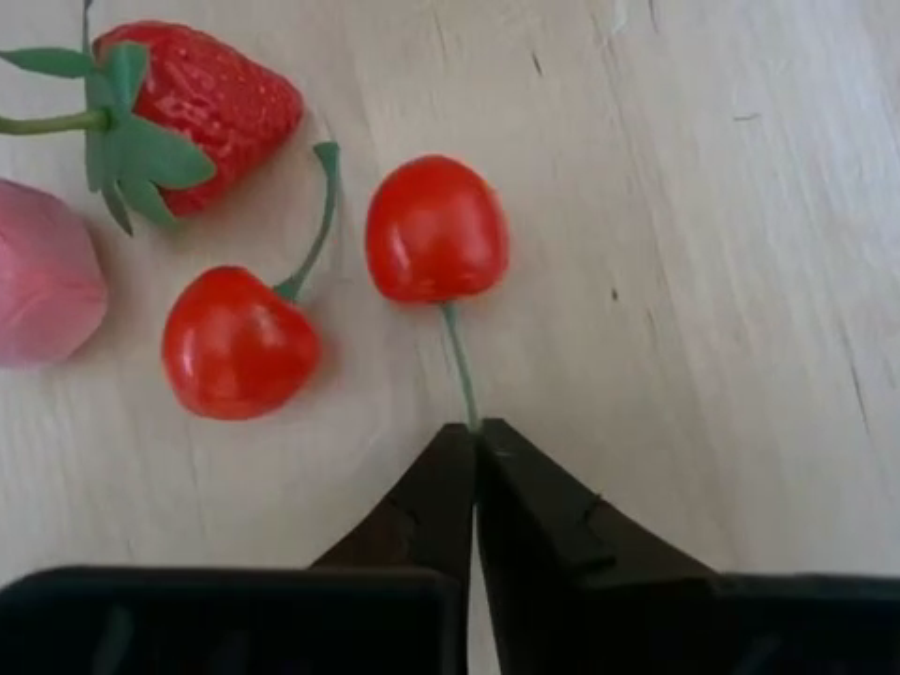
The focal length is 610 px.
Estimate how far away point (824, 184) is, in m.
0.11
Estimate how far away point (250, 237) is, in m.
0.12
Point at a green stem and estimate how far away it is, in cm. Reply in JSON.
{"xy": [327, 149], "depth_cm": 11.5}
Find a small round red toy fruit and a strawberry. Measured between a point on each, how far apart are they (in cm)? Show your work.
Small round red toy fruit: at (435, 218), depth ≈ 9.5 cm
Strawberry: at (214, 96), depth ≈ 9.4 cm
Difference across the image ≈ 3.9 cm
Depth difference = 9.5 - 9.4 = 0.1 cm
Straight-line distance = √(difference across the image² + depth difference²) = √(3.9² + 0.1²) = 3.9 cm
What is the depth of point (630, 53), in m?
0.11
